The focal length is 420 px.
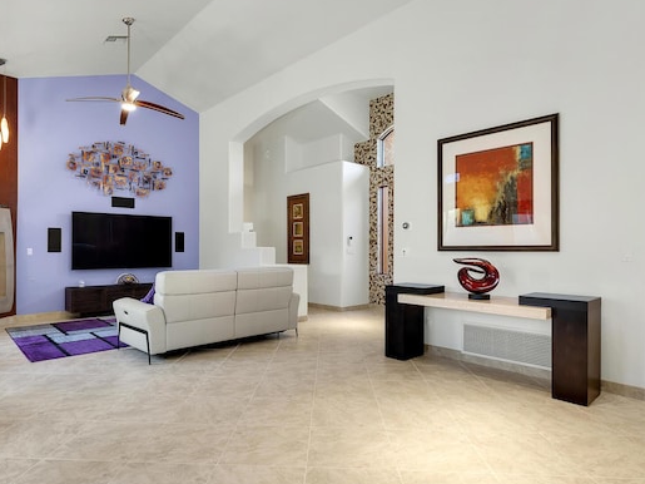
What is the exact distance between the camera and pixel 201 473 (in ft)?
7.01

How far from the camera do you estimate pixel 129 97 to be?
17.0 ft

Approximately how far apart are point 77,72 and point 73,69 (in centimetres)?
14

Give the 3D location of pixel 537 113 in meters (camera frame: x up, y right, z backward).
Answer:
(1.15, 1.93, -3.90)

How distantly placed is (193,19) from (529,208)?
204 inches

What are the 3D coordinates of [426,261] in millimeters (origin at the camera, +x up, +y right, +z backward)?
(-218, 1156, -4767)

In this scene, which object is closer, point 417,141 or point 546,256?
point 546,256

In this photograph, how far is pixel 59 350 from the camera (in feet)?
15.5

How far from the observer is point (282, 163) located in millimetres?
9479

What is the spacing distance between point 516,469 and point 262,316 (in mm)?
3339

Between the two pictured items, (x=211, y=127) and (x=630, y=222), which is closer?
(x=630, y=222)

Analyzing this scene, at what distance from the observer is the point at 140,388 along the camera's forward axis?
11.4ft

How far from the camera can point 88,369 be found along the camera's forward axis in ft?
13.1

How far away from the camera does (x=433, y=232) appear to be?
4692 millimetres

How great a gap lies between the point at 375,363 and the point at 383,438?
1.74 meters

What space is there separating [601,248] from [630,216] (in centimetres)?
32

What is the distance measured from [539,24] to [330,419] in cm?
382

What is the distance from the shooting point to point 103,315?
7.14 m

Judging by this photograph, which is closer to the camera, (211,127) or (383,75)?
(383,75)

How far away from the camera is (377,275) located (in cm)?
851

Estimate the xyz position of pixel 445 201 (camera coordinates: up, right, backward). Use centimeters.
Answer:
(43, 130, -455)

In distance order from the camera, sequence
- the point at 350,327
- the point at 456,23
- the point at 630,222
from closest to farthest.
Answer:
the point at 630,222 < the point at 456,23 < the point at 350,327

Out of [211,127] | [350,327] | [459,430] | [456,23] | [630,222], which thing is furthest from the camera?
[211,127]
